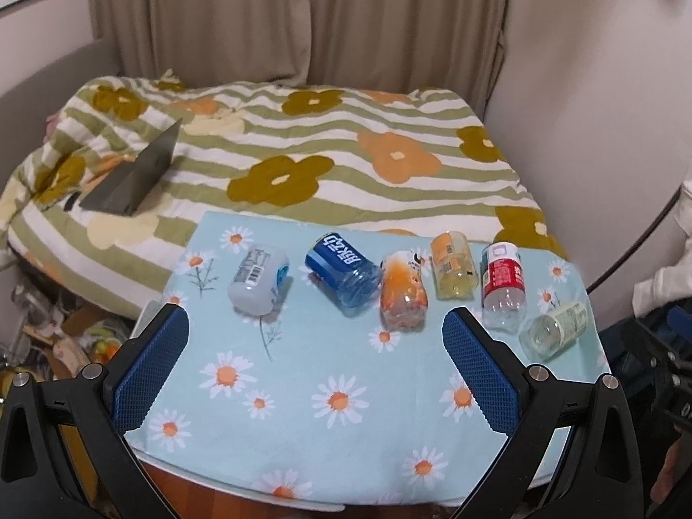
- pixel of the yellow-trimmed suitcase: Yellow-trimmed suitcase not visible
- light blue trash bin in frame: No
